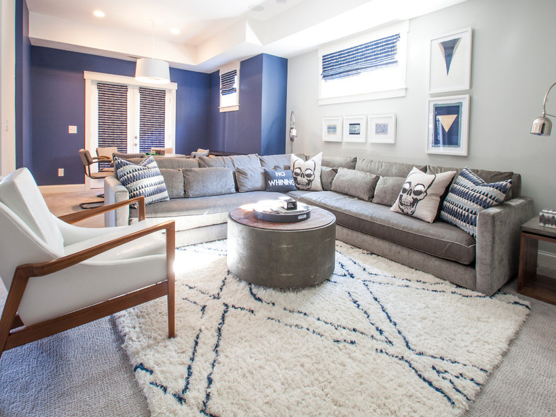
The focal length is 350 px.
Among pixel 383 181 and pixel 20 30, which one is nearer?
pixel 383 181

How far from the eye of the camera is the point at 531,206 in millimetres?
2936

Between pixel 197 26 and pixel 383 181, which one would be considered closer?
pixel 383 181

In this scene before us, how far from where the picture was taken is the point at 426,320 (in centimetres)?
213

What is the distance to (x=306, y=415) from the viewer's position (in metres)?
1.35

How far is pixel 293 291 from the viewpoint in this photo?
2427mm

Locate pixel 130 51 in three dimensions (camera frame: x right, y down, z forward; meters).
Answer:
(-2.62, -2.78, 5.96)

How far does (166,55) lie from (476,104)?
5342 mm

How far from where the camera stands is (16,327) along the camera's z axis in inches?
60.9

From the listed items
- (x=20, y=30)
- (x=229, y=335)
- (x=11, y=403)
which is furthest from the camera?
(x=20, y=30)

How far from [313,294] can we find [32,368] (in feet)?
5.39

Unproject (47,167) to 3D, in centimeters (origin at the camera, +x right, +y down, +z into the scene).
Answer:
(-423, -75, 610)

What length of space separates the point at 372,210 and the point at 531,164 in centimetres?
139

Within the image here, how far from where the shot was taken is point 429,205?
3.03 metres

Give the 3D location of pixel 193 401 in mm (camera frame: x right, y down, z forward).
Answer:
(-344, 777, 1379)

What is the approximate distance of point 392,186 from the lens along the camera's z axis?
357 centimetres

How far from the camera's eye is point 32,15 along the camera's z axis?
5127 millimetres

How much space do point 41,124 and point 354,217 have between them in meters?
5.83

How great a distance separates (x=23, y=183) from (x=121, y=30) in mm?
5385

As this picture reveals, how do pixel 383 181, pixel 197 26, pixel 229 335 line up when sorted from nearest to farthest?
pixel 229 335 < pixel 383 181 < pixel 197 26

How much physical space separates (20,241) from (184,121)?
6602 millimetres

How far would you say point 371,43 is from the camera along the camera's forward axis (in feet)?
14.7

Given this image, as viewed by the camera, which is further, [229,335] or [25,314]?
[229,335]
